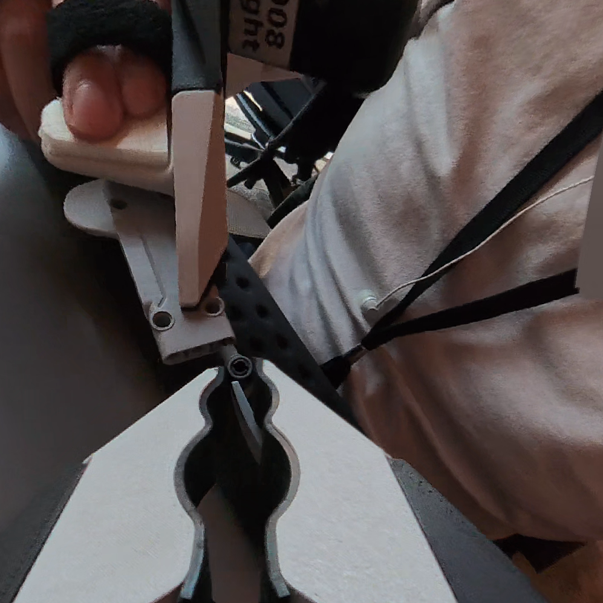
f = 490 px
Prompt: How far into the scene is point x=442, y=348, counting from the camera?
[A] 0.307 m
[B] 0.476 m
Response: A

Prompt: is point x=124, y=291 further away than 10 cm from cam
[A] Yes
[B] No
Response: A

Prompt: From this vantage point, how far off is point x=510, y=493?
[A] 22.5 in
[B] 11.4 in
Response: B

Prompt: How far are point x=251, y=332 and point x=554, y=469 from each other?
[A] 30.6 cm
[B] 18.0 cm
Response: B

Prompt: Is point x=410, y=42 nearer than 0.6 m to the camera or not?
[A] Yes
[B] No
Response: A

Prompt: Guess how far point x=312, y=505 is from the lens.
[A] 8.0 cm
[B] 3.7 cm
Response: A

